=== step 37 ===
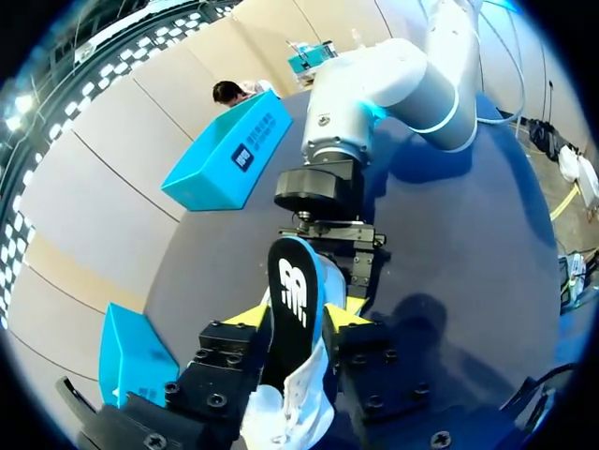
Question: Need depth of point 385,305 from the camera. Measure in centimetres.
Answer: 21.4

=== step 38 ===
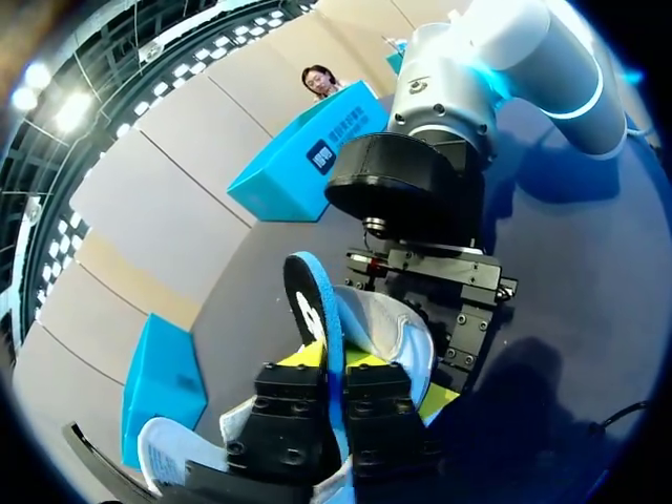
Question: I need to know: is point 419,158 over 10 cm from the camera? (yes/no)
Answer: no

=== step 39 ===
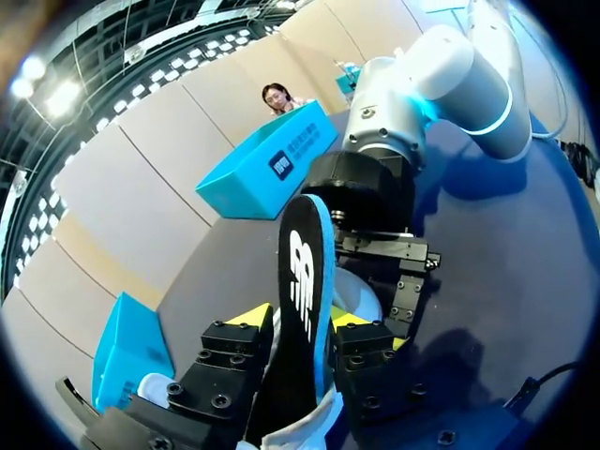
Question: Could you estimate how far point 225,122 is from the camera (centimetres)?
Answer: 181.8

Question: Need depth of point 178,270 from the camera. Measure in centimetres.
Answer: 156.7

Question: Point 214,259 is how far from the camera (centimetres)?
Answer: 47.8

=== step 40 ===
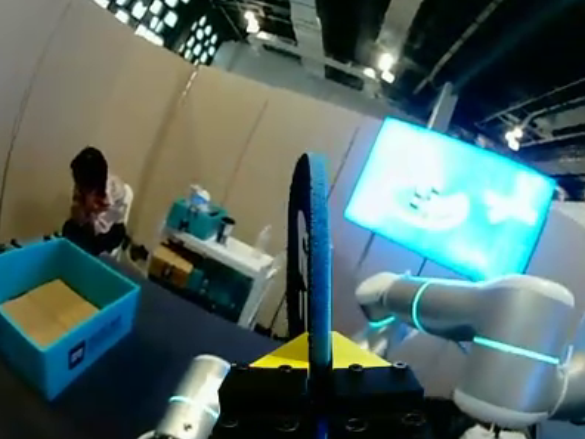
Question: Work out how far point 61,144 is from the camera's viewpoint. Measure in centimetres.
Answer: 182.8

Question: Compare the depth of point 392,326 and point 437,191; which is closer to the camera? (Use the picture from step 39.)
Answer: point 392,326

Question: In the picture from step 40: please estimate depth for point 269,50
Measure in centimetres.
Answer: 794.2

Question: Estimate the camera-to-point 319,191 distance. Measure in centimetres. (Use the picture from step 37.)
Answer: 16.3

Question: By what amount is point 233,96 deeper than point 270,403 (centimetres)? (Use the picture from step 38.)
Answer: 139.7

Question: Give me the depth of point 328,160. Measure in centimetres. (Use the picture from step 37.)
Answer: 21.6

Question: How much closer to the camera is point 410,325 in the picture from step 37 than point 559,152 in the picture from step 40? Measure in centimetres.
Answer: 532.1

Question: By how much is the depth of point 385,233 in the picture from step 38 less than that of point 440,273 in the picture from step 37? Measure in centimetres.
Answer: 8.2

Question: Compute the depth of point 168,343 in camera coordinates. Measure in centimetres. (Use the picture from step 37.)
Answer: 35.1

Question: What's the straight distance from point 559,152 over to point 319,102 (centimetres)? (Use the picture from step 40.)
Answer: 715.2

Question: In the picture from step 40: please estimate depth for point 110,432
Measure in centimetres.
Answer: 40.7

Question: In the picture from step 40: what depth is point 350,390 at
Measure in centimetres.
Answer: 7.8

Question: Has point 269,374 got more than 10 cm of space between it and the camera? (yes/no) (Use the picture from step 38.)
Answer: no

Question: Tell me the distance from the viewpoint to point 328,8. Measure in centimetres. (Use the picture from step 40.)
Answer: 565.7

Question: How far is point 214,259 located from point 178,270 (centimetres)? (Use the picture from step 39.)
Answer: 143.7

